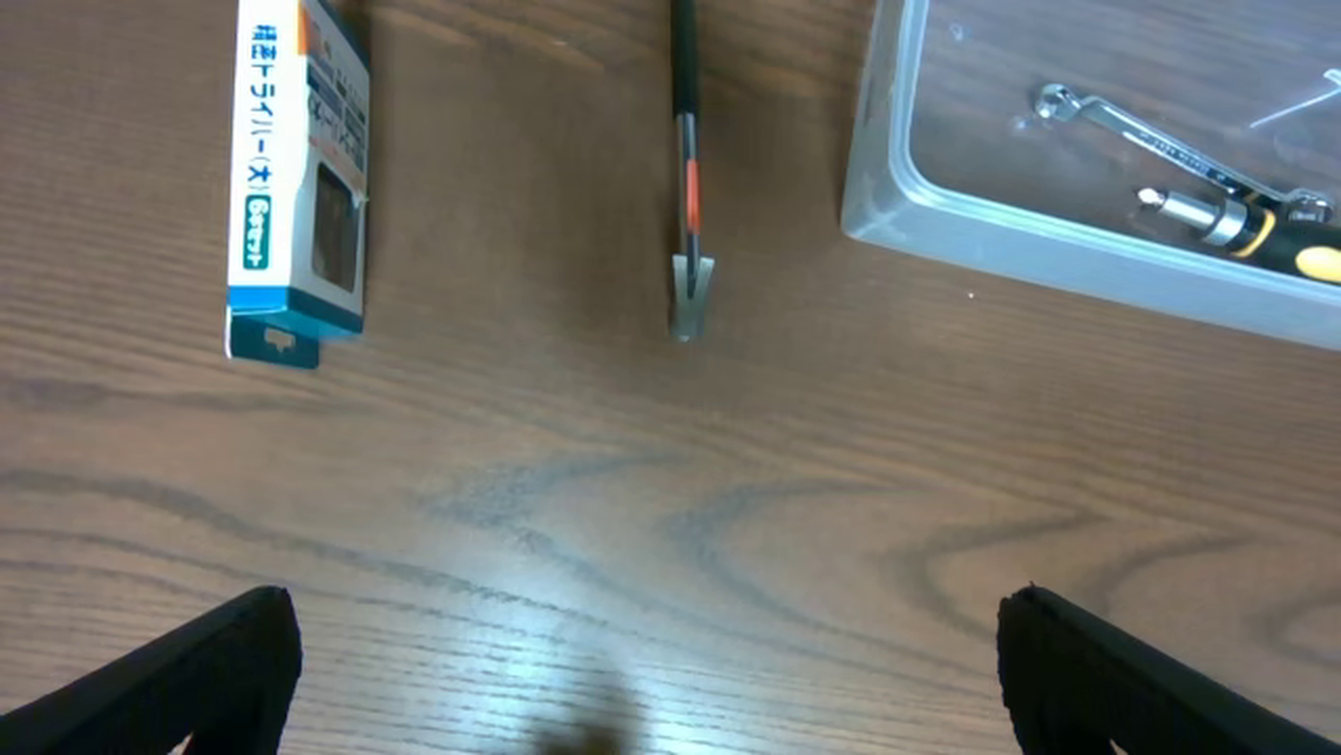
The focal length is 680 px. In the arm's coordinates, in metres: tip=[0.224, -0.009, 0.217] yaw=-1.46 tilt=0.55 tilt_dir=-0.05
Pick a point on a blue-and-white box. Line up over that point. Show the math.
Blue-and-white box: pixel (300, 87)
Spot straight below the gripper: (624, 490)
Error right in the image ≈ -0.124 m
Error up in the image ≈ 0.153 m
Image right, in the arm's axes = (cos(yaw), sin(yaw)) = (cos(-1.46), sin(-1.46)) = (0.111, -0.994)
Image up, in the arm's axes = (-sin(yaw), cos(yaw)) = (0.994, 0.111)
Move = error right × image right + error up × image up = -0.124 × (0.111, -0.994) + 0.153 × (0.994, 0.111) = (0.138, 0.140) m
Target = tip + move = (0.224, -0.009) + (0.138, 0.140) = (0.362, 0.131) m
Distance to move = √(0.138² + 0.140²) = 0.197 m
Lined up before moving (within 0.02 m)? 0.197 ≥ 0.02, so no
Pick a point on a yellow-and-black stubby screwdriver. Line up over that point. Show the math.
Yellow-and-black stubby screwdriver: pixel (1291, 248)
Spot straight below the gripper: (624, 490)
Error right in the image ≈ 0.333 m
Error up in the image ≈ 0.124 m
Image right, in the arm's axes = (cos(yaw), sin(yaw)) = (cos(-1.46), sin(-1.46)) = (0.111, -0.994)
Image up, in the arm's axes = (-sin(yaw), cos(yaw)) = (0.994, 0.111)
Move = error right × image right + error up × image up = 0.333 × (0.111, -0.994) + 0.124 × (0.994, 0.111) = (0.160, -0.317) m
Target = tip + move = (0.224, -0.009) + (0.160, -0.317) = (0.384, -0.326) m
Distance to move = √(0.160² + (-0.317)²) = 0.355 m
Lined up before moving (within 0.02 m)? 0.355 ≥ 0.02, so no
